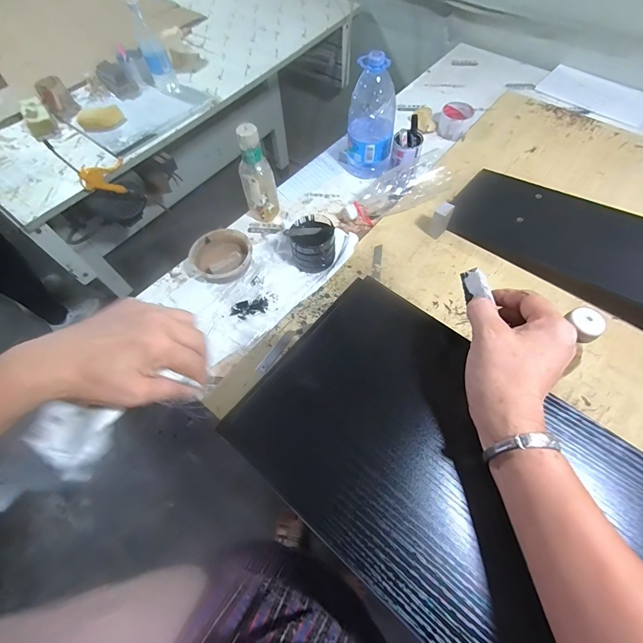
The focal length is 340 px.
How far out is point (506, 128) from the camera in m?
0.928

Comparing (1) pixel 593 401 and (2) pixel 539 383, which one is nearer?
(2) pixel 539 383

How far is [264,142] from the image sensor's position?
200.5 cm

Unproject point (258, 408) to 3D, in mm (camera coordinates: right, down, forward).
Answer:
(-56, 77, 297)

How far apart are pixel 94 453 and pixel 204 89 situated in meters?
1.191

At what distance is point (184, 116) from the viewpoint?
3.301ft

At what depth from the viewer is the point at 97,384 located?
24.4 cm

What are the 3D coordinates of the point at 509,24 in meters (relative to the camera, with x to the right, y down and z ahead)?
(0.621, -0.984, 1.113)

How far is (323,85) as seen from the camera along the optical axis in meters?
1.616

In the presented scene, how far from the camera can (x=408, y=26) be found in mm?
1256

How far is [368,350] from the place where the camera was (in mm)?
322

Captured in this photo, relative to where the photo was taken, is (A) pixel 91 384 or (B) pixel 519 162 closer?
(A) pixel 91 384

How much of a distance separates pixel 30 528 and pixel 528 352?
1.981 m

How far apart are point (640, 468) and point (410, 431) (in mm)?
179

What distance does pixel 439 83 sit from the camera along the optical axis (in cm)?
106.6

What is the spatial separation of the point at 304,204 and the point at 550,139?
2.258 feet

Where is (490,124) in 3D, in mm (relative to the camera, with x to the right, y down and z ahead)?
(472, -550, 937)

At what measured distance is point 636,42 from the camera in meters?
0.960

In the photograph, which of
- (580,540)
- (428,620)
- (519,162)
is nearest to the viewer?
(580,540)

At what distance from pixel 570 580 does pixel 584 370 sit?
1.713 ft

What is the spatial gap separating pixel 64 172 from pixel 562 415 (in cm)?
120.9

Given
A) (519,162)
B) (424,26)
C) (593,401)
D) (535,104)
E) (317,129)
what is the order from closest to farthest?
(593,401) → (519,162) → (535,104) → (424,26) → (317,129)

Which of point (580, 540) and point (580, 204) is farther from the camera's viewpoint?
point (580, 204)
